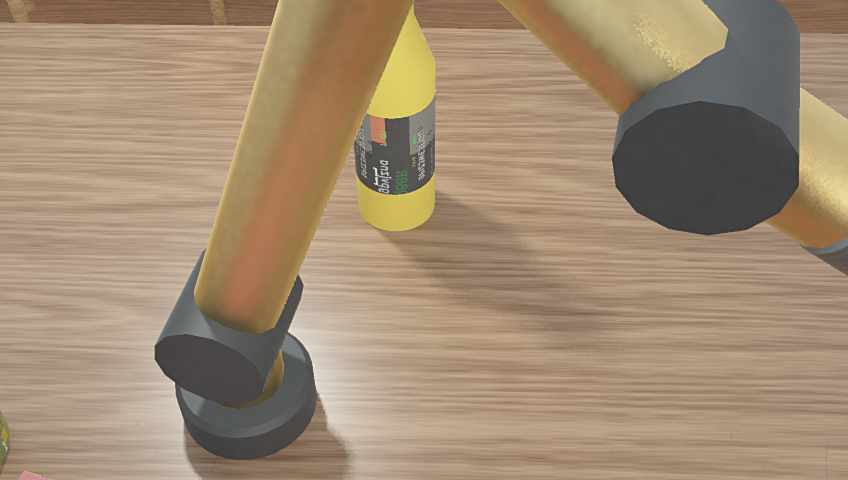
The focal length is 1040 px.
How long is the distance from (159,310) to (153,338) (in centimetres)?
2.5

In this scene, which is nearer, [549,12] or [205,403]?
[549,12]

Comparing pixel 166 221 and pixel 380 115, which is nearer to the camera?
pixel 380 115

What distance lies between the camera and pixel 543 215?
31.82 inches

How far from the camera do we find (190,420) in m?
0.651

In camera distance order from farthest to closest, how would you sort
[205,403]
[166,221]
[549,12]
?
[166,221] → [205,403] → [549,12]

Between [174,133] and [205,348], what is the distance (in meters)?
0.333

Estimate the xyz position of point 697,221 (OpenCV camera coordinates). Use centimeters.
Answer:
(10.6, -0.7, 40.4)

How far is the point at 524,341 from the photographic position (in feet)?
2.391

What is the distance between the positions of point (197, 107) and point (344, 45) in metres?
0.506

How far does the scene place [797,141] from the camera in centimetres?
37.2

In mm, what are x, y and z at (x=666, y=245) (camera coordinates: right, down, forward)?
(183, 4, 787)

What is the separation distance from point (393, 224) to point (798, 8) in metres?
1.942

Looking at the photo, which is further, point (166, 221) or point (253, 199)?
point (166, 221)

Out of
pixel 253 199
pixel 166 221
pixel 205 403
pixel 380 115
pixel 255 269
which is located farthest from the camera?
pixel 166 221

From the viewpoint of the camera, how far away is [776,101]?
1.212ft

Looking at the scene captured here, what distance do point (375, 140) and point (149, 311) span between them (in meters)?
0.203

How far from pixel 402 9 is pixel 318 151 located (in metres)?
0.085

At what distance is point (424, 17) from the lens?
2.417 metres

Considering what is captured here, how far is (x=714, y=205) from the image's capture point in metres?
0.396

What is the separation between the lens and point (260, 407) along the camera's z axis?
65.3 centimetres

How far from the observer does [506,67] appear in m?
0.927

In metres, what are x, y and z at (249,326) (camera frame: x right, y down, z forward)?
(-0.098, 0.049, 0.586)
